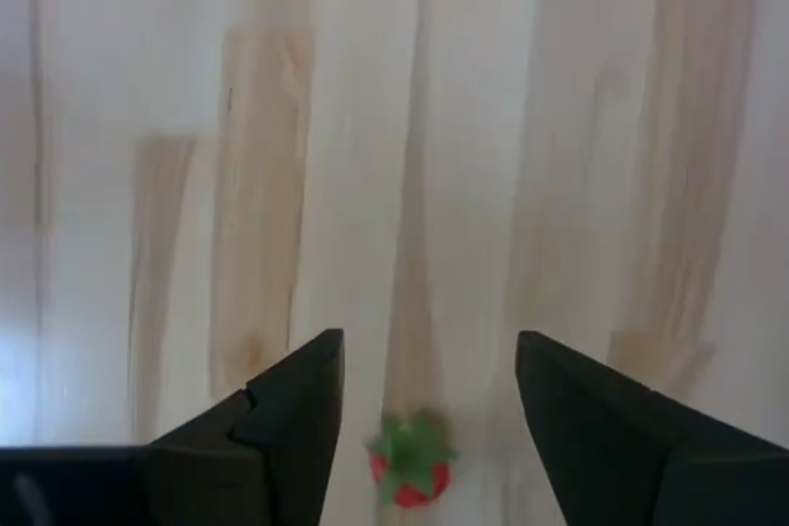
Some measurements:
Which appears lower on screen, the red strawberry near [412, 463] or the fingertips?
the red strawberry near [412, 463]
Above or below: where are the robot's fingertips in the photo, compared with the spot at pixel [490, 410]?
above
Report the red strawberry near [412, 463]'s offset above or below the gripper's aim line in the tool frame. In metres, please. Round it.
0.10 down
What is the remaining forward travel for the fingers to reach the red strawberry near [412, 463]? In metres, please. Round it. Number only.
0.07
